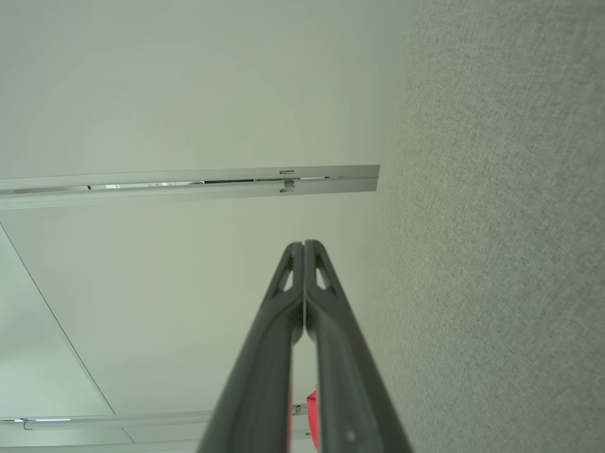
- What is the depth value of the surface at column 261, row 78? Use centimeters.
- Roughly 66.1 centimeters
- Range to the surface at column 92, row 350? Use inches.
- Roughly 40.4 inches
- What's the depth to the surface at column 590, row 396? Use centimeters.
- Roughly 13.4 centimeters
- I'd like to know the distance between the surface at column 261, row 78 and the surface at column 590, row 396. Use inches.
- Roughly 27.2 inches
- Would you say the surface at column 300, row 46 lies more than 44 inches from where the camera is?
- No
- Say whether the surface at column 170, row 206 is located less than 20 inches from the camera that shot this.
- No
